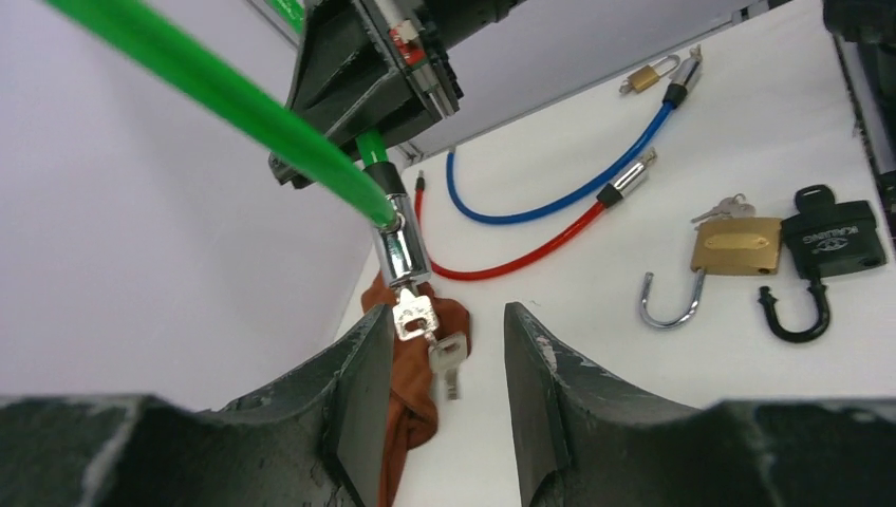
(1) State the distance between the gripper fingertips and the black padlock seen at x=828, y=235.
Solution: about 343 millimetres
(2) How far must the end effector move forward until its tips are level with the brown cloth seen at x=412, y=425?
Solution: about 102 millimetres
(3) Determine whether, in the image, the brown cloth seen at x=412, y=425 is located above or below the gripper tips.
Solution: below
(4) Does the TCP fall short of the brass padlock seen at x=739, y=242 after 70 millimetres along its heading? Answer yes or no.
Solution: yes
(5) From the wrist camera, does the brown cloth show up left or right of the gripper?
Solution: left
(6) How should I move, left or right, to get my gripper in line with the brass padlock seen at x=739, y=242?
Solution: right
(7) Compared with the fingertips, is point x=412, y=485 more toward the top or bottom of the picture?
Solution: bottom
